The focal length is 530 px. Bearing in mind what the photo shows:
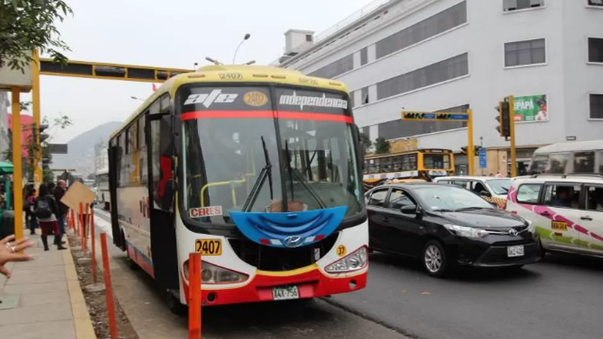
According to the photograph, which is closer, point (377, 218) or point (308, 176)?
point (308, 176)

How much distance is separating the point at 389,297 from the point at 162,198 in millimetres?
3608

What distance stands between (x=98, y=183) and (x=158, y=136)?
43.0 m

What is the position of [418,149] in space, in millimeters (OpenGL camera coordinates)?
(7037, 1186, -32223)

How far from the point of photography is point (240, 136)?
19.7 ft

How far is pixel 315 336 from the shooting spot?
5.98 metres

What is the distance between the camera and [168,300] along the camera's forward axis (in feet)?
24.9

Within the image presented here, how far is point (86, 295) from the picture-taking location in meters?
8.48

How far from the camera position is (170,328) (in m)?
6.51

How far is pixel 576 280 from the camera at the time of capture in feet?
28.2

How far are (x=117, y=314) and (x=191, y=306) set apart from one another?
13.2 ft

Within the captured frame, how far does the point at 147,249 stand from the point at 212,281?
2.52 metres

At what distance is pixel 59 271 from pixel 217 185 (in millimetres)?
5929

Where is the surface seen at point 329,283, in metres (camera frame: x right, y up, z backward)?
(0.32, -1.29, -6.07)

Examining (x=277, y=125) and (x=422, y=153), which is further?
(x=422, y=153)

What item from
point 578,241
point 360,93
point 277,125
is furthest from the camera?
point 360,93

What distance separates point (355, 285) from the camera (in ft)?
20.6

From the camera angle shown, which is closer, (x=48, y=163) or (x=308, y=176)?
(x=308, y=176)

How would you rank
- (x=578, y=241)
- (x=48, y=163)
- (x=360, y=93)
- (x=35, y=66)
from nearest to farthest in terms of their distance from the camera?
(x=578, y=241), (x=35, y=66), (x=48, y=163), (x=360, y=93)

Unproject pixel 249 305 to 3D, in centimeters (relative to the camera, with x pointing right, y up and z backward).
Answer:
(-71, -188, -741)

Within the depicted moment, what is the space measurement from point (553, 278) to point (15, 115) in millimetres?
11241

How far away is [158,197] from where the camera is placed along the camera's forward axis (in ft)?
21.6

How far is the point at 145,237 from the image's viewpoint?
25.7 ft
